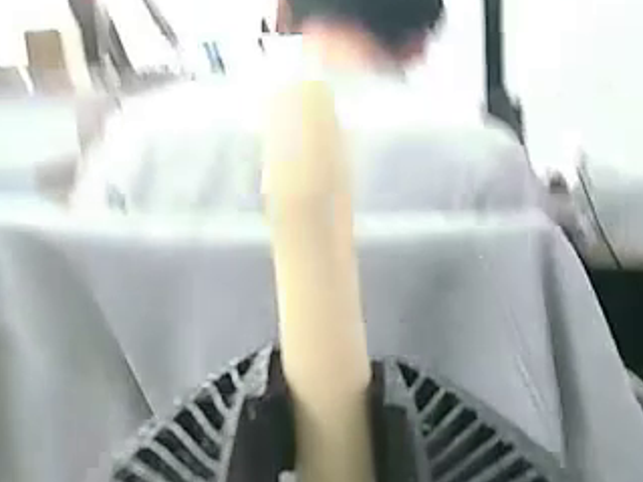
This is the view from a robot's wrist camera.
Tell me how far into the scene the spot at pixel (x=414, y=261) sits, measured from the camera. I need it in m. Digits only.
0.58
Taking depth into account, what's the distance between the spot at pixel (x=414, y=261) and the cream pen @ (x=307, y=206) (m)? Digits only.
0.46
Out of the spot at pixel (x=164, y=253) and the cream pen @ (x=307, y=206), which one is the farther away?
spot at pixel (x=164, y=253)
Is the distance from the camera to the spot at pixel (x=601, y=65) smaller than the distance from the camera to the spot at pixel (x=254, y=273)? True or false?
False
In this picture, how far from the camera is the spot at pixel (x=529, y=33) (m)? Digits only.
1.93
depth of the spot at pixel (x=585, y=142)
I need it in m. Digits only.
1.91
